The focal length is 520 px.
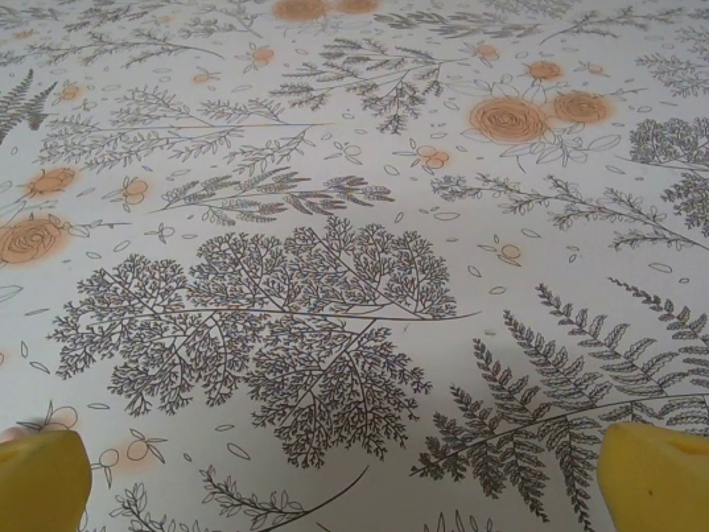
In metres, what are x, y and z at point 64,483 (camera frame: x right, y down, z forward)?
(-0.049, 0.037, 0.086)

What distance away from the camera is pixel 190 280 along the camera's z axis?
20.9 centimetres

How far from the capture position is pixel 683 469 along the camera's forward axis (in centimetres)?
7.5

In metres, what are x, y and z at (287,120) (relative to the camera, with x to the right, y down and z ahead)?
(-0.037, -0.079, 0.277)

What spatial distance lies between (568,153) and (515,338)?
0.376ft

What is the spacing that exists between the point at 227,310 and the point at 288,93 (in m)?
0.15

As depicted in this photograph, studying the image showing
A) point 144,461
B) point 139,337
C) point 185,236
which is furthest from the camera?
point 185,236

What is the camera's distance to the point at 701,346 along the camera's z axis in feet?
0.62

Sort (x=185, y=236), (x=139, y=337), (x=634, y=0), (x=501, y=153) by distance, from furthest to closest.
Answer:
(x=634, y=0), (x=501, y=153), (x=185, y=236), (x=139, y=337)

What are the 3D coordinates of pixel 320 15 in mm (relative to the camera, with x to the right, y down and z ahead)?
(-24, -175, 354)

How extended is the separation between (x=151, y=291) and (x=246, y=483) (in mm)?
89

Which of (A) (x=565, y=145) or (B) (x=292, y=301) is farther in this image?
(A) (x=565, y=145)

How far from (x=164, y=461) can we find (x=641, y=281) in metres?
0.19

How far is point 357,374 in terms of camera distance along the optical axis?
183 millimetres

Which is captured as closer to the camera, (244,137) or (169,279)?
(169,279)

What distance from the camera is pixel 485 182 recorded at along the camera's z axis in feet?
0.80

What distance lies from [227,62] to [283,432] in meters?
0.24

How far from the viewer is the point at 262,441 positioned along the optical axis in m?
0.17

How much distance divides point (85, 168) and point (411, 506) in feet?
0.72

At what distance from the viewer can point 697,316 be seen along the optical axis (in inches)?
7.71

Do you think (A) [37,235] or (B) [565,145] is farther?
(B) [565,145]

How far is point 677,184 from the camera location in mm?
241

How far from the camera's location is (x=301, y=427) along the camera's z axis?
171mm
